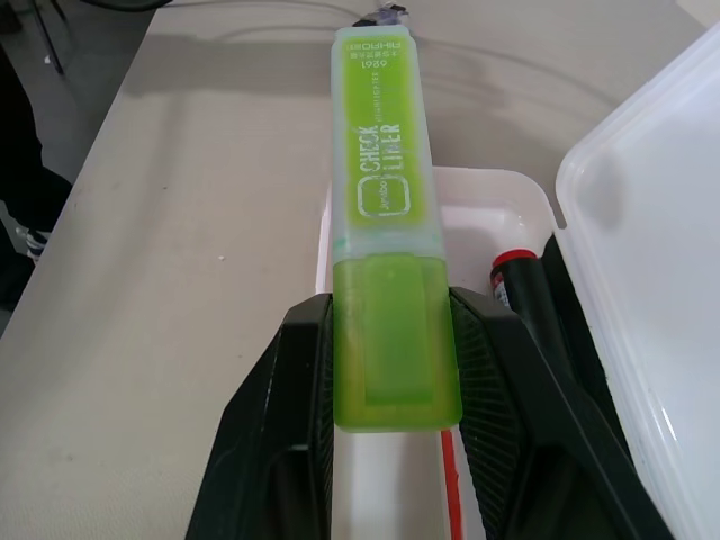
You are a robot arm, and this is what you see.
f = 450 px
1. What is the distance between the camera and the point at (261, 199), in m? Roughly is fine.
I'd estimate 0.20 meters.
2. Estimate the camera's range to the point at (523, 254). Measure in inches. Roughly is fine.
Roughly 7 inches.
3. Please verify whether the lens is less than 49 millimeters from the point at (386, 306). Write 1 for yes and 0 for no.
0
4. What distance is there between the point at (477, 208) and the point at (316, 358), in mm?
141 millimeters or so.
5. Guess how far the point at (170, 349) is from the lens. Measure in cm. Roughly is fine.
That's 16 centimeters.
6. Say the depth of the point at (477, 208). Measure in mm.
That's 191 millimeters.
